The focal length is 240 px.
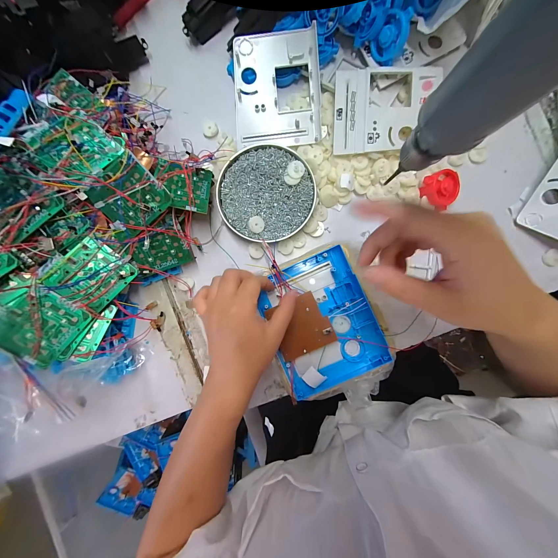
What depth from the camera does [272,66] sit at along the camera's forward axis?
0.324 meters

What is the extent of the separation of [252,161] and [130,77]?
0.233 m

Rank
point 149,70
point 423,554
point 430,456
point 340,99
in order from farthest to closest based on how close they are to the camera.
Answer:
point 149,70 > point 340,99 > point 430,456 > point 423,554

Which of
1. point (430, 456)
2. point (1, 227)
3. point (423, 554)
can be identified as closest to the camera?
point (423, 554)

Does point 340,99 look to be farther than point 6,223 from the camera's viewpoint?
Yes

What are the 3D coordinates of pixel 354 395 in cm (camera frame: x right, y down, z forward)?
(10.1, 15.4, 31.5)

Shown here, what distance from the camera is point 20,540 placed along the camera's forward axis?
43.96 inches

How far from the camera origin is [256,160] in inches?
13.16

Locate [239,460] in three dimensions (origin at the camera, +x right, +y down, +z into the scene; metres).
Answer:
(-0.133, 0.606, 0.793)

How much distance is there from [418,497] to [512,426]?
149 millimetres

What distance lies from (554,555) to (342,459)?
15.1 cm

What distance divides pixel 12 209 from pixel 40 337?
0.451ft

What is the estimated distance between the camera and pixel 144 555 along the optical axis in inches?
9.64

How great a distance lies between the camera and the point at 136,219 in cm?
27.9

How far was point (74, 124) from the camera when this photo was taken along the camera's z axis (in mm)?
268

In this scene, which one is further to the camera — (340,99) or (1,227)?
(340,99)

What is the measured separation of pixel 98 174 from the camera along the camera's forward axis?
0.257 m

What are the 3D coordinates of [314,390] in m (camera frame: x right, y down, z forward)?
(0.046, 0.144, 0.308)

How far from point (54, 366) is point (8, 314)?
0.235 feet

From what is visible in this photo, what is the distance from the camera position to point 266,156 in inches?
13.12

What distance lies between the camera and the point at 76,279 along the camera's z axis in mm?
276

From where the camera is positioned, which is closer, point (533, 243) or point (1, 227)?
point (1, 227)

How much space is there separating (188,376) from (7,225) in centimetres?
26.5
